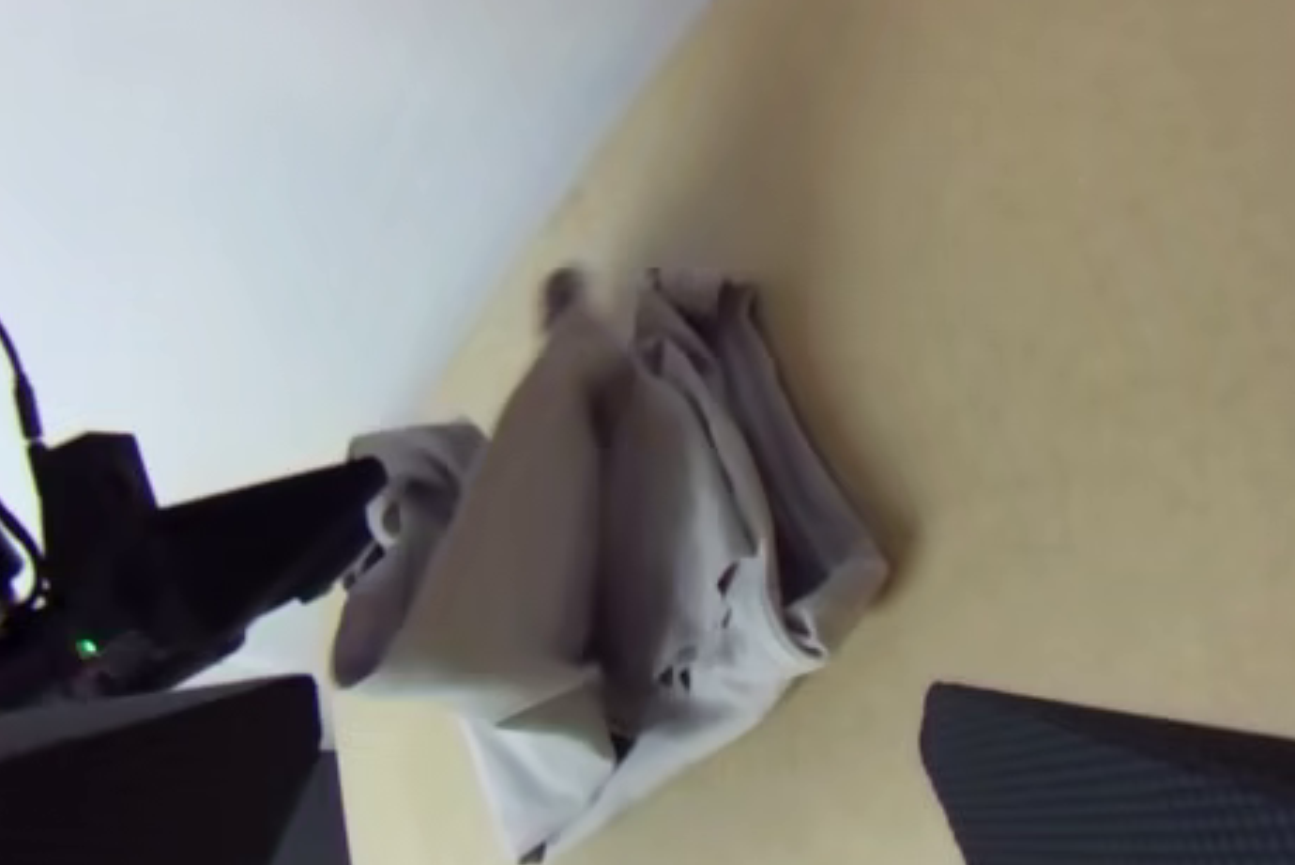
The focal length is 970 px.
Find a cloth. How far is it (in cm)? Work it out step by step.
Location: (632, 570)
Endpoints: (498, 429), (741, 732)
Size in the image = √((741 − 498)² + (732 − 429)²) = 388 px
True size ≈ 16.6 cm
Distance from the camera = focal length × true size ÷ size in the image = 970 × 16.6 ÷ 388 = 41.5 cm
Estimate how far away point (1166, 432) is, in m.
0.253
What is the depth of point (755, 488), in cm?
38.0
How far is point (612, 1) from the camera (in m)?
0.495
